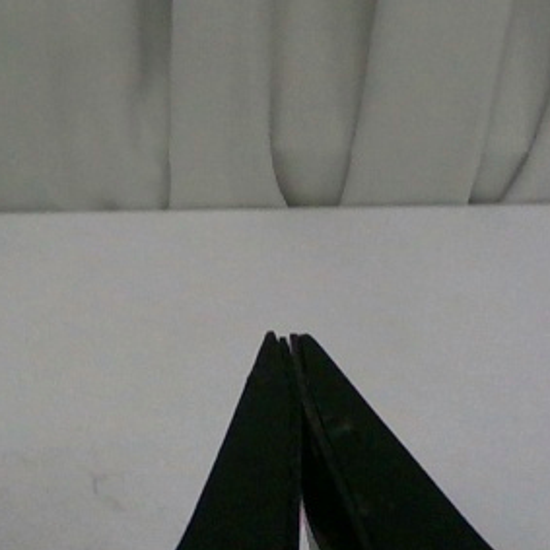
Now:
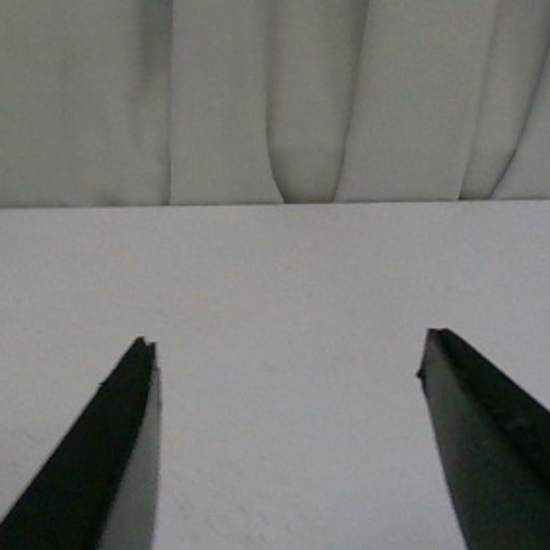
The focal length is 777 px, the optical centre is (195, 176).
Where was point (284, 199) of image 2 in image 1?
[288, 203]
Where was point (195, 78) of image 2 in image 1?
[195, 80]
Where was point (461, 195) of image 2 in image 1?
[471, 199]
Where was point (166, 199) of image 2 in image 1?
[165, 203]
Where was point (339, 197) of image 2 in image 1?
[344, 201]
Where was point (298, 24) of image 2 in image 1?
[303, 23]
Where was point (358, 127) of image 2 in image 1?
[365, 129]
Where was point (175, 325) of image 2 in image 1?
[175, 339]
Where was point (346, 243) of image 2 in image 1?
[352, 250]
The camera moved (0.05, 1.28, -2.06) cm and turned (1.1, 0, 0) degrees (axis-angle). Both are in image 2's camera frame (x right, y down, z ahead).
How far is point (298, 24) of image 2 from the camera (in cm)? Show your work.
Match in image 1: (303, 23)
Lens distortion: small
Without the rotation = (303, 23) rotated by (-1.1, 0, 0) degrees = (303, 38)
Disparity in y = 38 − 24 = 14 px
Pixels from centre = 38 − 176 = -138 px
Depth = (focal length × move down − pixels from centre × move ahead) / disparity = (777 × 1.28 − (-138) × (-2.06)) / 14 = (994.56 − 284.28) / 14 = 710.28 / 14 = 50.7 cm
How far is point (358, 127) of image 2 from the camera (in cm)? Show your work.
Match in image 1: (365, 129)
Lens distortion: small
Without the rotation = (365, 129) rotated by (-1.1, 0, 0) degrees = (365, 144)
Disparity in y = 144 − 127 = 17 px
Pixels from centre = 144 − 176 = -32 px
Depth = (focal length × move down − pixels from centre × move ahead) / disparity = (777 × 1.28 − (-32) × (-2.06)) / 17 = (994.56 − 65.92) / 17 = 928.64 / 17 = 54.6 cm
